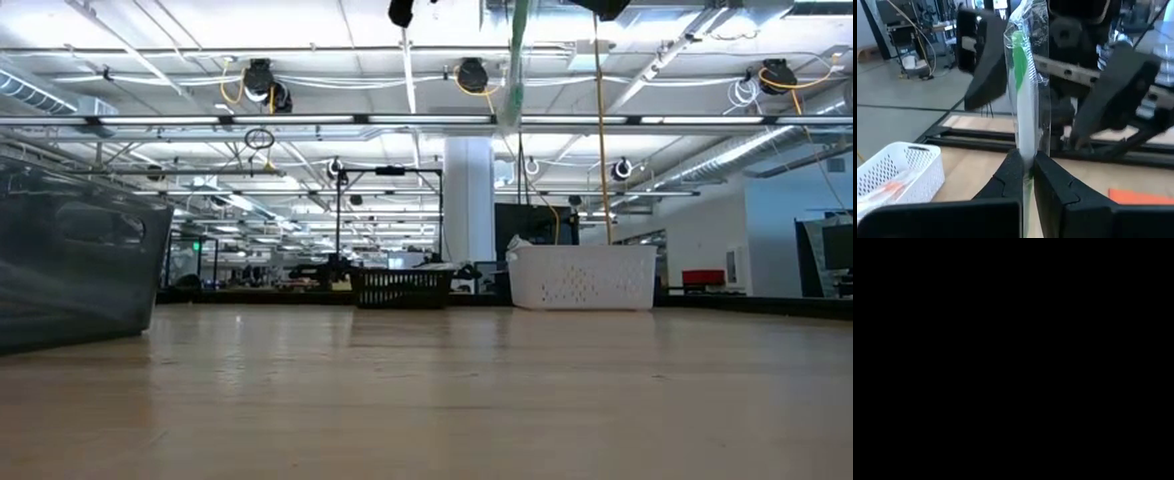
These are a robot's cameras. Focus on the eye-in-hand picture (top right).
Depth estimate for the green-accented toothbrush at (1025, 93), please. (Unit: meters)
0.097m
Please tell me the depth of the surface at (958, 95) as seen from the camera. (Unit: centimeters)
322.6cm
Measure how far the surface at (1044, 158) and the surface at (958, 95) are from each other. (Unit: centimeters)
327.4cm
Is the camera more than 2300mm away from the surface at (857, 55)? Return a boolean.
true
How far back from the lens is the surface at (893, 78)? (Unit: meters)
4.316m
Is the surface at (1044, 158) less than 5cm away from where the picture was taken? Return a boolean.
false
